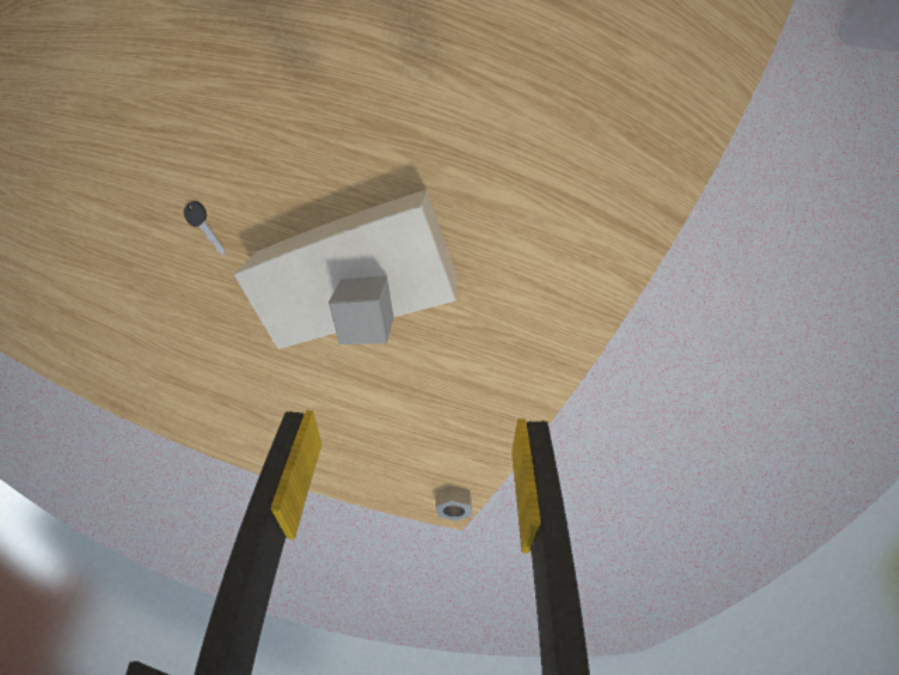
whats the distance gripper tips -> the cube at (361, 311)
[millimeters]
I'd put it at 137 millimeters.
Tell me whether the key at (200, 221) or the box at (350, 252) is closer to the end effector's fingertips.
The box sits closer.
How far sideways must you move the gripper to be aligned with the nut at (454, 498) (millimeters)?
Best guess: 11 millimeters to the right.
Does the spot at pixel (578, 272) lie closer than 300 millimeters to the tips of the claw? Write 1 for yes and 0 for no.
1
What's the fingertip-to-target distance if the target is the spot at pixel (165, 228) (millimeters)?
297 millimeters.
